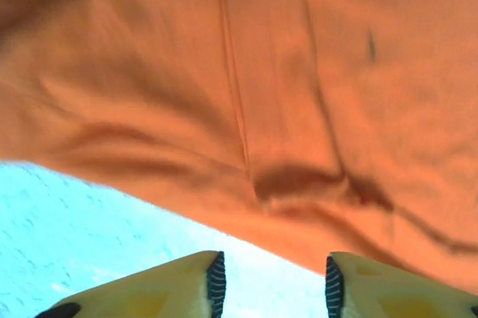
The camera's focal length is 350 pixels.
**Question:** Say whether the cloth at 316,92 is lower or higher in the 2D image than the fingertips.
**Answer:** higher

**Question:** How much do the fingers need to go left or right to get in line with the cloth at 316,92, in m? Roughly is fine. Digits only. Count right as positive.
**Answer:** 0.02

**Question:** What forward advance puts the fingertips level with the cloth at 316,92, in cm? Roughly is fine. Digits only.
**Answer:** 12

